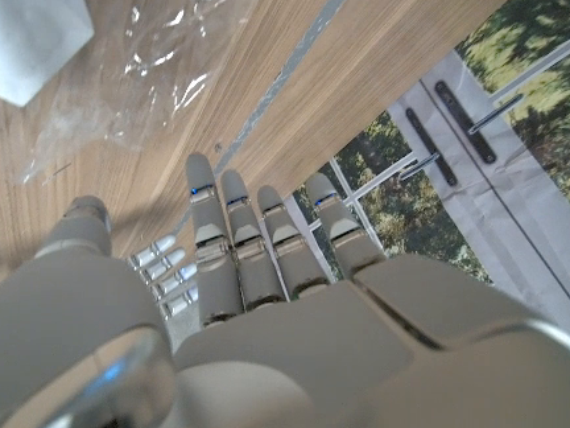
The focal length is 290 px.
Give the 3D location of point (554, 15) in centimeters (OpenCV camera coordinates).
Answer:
(28.3, -19.6, 39.9)

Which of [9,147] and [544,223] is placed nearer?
[9,147]

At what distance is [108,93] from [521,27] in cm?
46.3

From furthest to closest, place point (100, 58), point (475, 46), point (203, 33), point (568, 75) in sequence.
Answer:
point (475, 46), point (568, 75), point (203, 33), point (100, 58)

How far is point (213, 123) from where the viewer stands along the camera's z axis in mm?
307

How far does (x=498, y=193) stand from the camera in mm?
439

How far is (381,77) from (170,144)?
28.3 centimetres

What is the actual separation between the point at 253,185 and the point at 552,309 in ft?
1.327

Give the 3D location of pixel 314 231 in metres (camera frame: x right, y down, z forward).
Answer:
(0.055, 0.035, 0.632)

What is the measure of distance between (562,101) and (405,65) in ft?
0.531

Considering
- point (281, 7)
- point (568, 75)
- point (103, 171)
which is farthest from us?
point (568, 75)

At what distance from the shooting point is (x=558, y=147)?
404 millimetres

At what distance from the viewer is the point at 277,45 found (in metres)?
0.268

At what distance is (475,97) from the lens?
1.468 feet

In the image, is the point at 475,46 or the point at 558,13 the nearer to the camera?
the point at 558,13

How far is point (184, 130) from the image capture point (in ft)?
0.951

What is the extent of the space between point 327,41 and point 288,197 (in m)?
0.380

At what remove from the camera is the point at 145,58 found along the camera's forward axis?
20.3 cm

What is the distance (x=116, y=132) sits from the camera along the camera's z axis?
0.242 m

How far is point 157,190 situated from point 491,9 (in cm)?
44.9

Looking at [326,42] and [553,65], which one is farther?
[553,65]

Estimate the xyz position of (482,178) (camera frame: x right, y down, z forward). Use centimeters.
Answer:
(24.7, -4.0, 44.6)

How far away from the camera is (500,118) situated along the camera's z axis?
434mm
